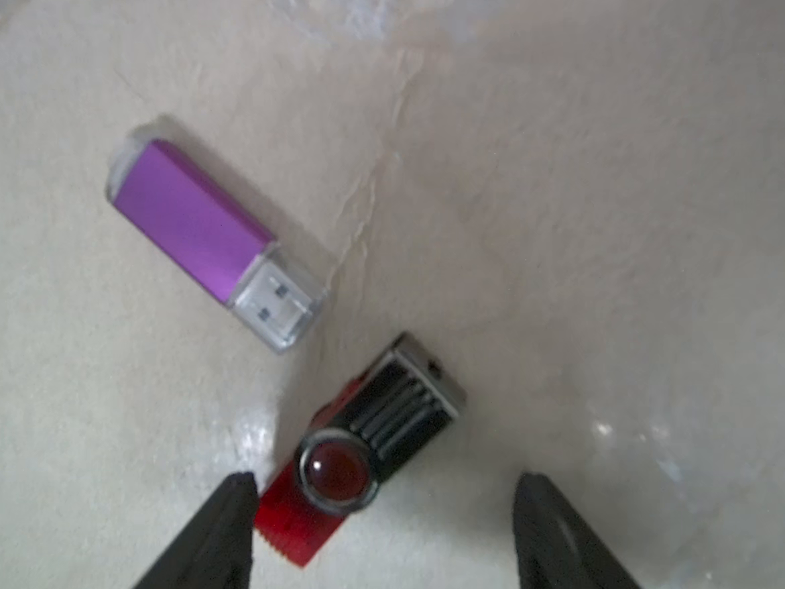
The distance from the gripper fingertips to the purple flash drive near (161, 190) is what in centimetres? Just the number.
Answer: 7.7
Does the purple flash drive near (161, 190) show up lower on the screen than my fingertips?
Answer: no
